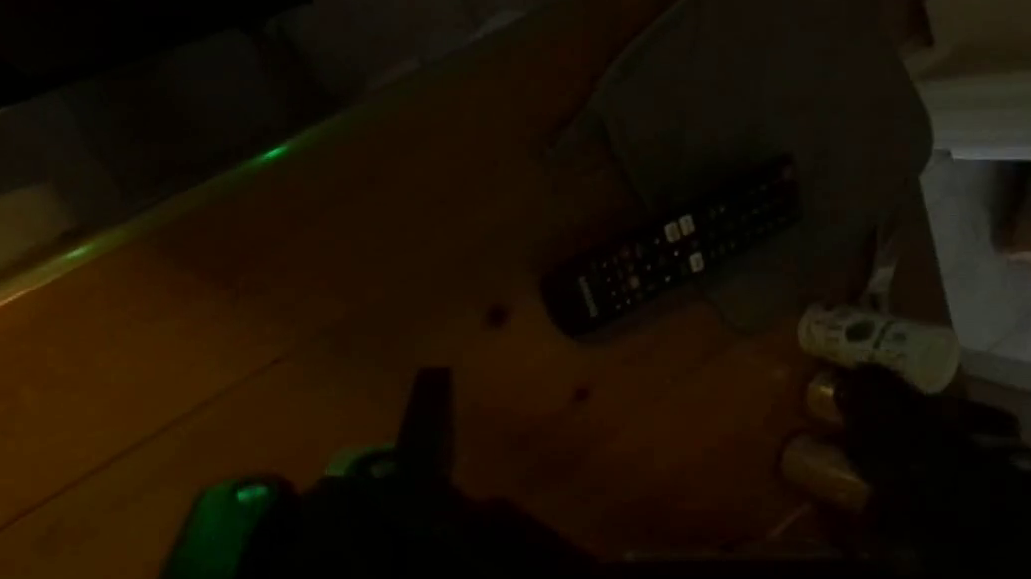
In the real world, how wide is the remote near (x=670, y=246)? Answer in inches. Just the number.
1.6
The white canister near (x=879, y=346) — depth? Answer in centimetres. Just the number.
44.5
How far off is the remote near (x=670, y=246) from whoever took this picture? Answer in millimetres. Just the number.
408
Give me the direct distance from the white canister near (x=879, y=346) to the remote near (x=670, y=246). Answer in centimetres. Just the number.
15.1
